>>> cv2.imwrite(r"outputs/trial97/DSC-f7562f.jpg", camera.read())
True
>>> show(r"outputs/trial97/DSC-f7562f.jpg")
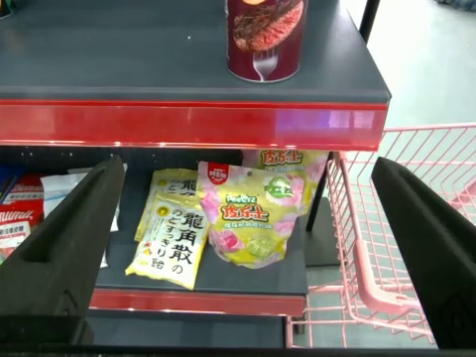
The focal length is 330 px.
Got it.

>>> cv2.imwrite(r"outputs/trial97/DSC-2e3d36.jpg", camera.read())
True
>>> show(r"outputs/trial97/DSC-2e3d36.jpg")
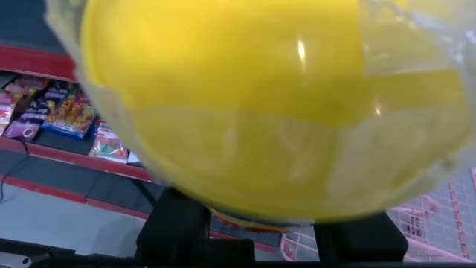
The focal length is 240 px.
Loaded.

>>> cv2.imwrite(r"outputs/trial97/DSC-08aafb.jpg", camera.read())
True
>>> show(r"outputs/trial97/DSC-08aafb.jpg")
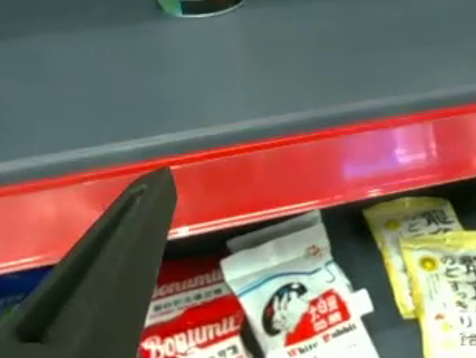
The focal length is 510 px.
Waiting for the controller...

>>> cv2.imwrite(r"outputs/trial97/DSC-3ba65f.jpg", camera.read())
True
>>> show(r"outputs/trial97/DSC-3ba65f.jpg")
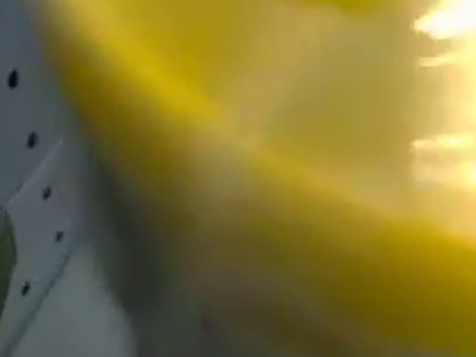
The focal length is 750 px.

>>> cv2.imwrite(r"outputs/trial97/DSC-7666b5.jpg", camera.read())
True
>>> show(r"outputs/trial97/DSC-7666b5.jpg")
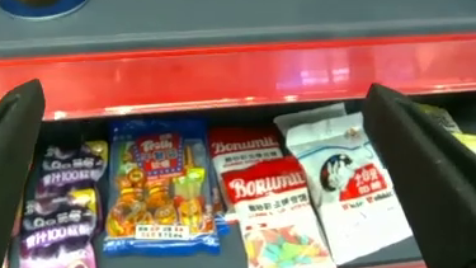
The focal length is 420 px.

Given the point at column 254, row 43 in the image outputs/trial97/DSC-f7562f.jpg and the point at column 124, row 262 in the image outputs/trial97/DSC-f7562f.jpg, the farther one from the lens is the point at column 124, row 262 in the image outputs/trial97/DSC-f7562f.jpg.
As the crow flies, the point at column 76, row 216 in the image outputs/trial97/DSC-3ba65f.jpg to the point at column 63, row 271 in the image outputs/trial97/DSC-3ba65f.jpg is 22 millimetres.
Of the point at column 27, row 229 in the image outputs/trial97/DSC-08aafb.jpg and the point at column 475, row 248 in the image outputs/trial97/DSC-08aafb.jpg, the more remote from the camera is the point at column 475, row 248 in the image outputs/trial97/DSC-08aafb.jpg.
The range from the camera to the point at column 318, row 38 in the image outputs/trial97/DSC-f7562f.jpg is 336 millimetres.
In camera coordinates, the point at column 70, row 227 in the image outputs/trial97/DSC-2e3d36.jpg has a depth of 1115 millimetres.
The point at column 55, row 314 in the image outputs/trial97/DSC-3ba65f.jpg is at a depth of 277 millimetres.
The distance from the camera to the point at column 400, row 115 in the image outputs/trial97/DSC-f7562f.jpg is 1842 millimetres.
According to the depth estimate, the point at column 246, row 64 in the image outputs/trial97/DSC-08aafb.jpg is 305 millimetres from the camera.
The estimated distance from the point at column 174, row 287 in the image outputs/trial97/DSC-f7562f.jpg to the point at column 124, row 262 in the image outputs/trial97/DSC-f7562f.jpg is 116 millimetres.
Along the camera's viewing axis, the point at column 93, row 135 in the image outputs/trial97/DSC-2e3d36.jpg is 787 millimetres out.
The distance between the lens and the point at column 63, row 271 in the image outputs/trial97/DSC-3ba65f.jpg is 291 millimetres.
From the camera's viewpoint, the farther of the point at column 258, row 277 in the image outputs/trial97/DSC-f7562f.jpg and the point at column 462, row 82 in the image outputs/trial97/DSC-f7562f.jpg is the point at column 462, row 82 in the image outputs/trial97/DSC-f7562f.jpg.
